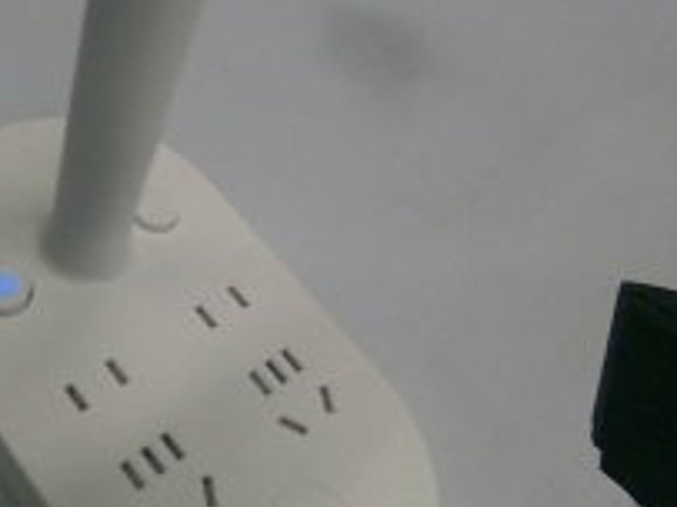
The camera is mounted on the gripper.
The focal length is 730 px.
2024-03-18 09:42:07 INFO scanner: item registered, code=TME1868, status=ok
**Question:** Please verify whether the lens is less than 10 cm from the blue-lit button seen at <1, 285>.
**Answer:** Nope.

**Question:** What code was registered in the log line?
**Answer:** TME1868

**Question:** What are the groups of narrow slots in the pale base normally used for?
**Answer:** Plugging in electrical devices

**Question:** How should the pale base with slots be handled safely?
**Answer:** Keep it dry and don't poke anything metal into the slots

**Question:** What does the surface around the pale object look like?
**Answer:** Plain, smooth and grey

**Question:** Compute the norm of the vector from the surface at <181, 488> to the blue-lit button seen at <1, 285>.
**Answer:** 7.1 cm.

